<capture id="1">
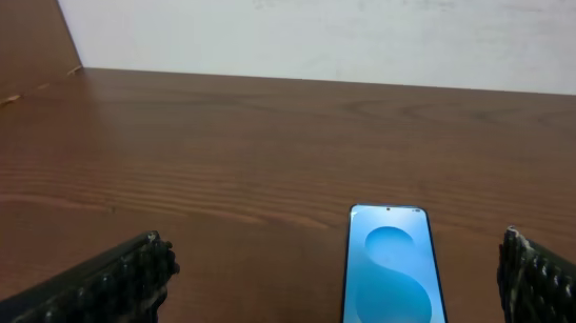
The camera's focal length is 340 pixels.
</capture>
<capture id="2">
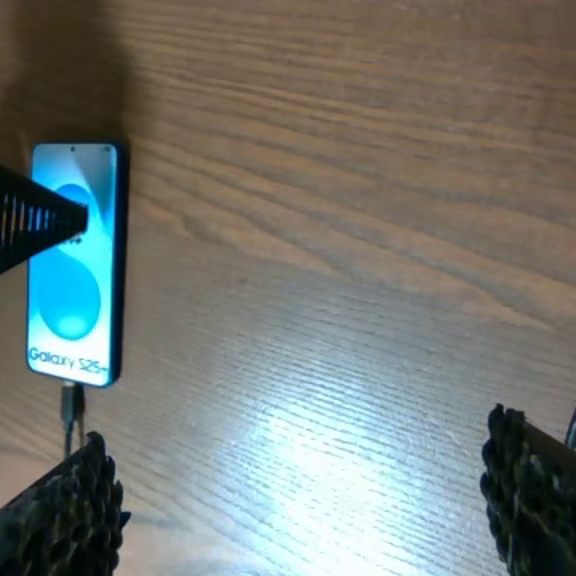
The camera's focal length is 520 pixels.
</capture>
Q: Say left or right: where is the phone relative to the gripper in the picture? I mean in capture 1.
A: right
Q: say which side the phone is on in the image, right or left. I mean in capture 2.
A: left
